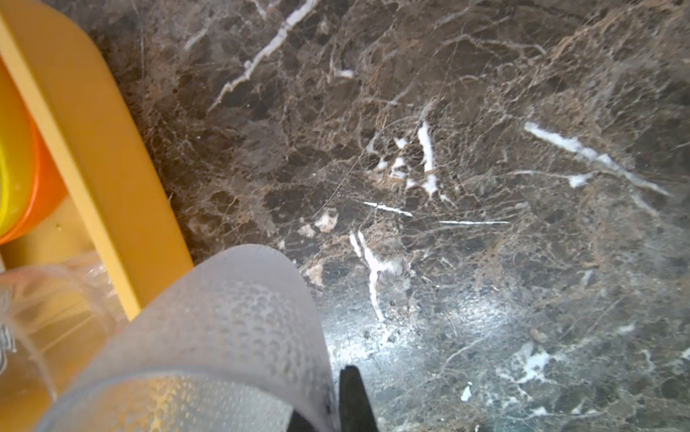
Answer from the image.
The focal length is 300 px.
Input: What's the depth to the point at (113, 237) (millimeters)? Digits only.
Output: 128
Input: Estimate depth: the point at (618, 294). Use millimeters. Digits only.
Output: 182
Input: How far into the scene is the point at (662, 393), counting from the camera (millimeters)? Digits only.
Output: 193
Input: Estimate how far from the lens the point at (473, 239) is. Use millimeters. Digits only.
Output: 183
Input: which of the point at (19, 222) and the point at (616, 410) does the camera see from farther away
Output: point at (616, 410)
